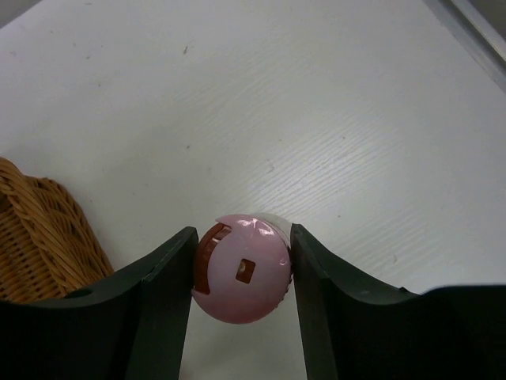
I'd like to know the distance between the brown wicker divided tray at column 53, row 256 and the short red-white-lidded jar at column 243, row 264. Use cm. Leave out the unit.
14.5
Does the short red-white-lidded jar at column 243, row 264 measure less than 6.8 cm from side to side? Write 1 for yes and 0 for no.
1
What's farther from the viewpoint: the short red-white-lidded jar at column 243, row 264 or the brown wicker divided tray at column 53, row 256?
brown wicker divided tray
